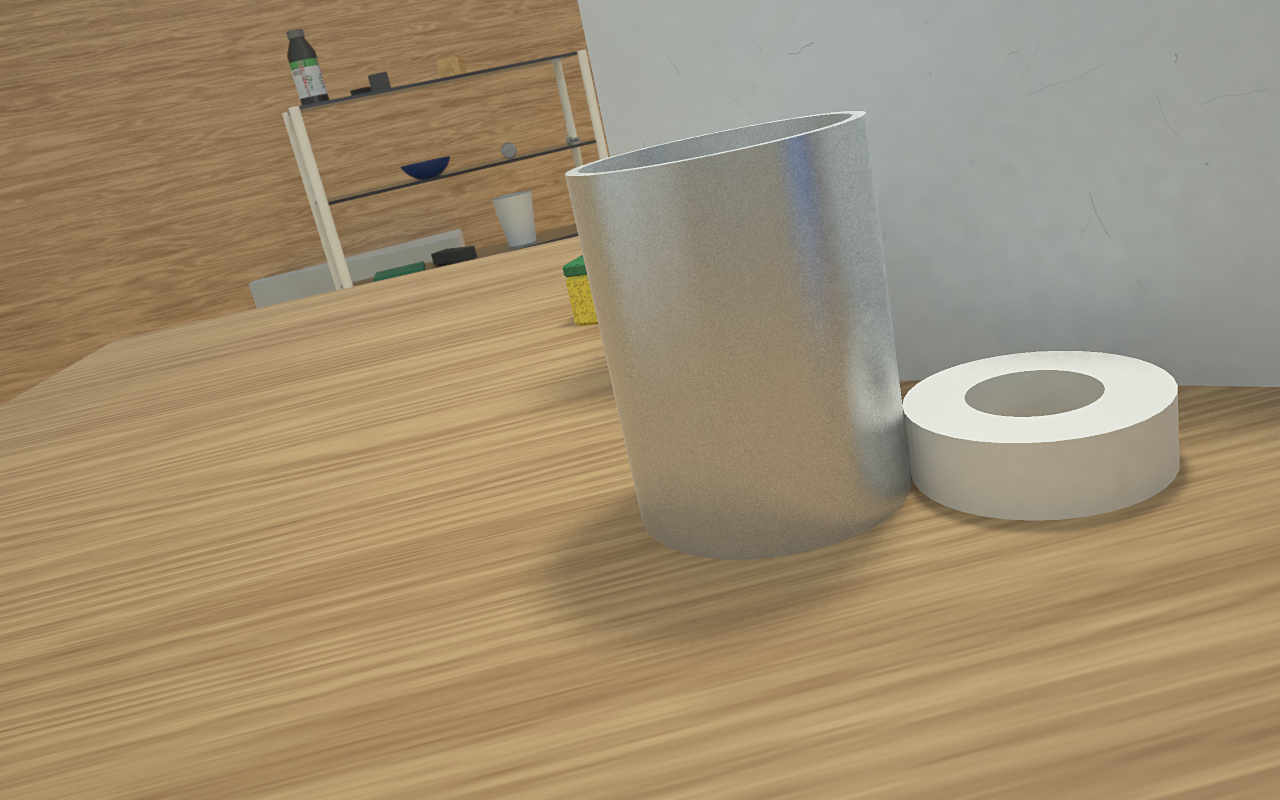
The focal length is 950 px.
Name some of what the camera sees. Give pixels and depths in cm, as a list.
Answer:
- mug [749, 334]: 20.5 cm

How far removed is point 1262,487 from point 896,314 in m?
0.12

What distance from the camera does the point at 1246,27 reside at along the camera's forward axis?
22.9 centimetres

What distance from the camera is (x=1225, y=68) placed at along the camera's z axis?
0.770 ft

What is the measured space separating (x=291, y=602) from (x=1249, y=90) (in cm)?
27.4

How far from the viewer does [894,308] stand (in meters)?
0.31

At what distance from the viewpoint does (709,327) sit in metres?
0.21

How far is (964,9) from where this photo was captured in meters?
0.26

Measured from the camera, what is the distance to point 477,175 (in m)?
2.64

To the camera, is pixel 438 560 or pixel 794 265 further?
pixel 438 560

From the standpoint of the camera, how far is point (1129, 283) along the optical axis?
0.27 m

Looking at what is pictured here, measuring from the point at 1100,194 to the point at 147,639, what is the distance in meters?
0.28

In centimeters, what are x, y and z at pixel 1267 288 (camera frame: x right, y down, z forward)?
(16.2, -2.9, 24.7)

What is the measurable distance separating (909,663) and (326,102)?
1724mm

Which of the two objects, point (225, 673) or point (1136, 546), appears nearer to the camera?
point (1136, 546)

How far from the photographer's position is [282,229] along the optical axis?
2.46 m

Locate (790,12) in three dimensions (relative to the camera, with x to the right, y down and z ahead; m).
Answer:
(0.046, -0.119, 0.292)

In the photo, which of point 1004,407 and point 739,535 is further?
point 1004,407
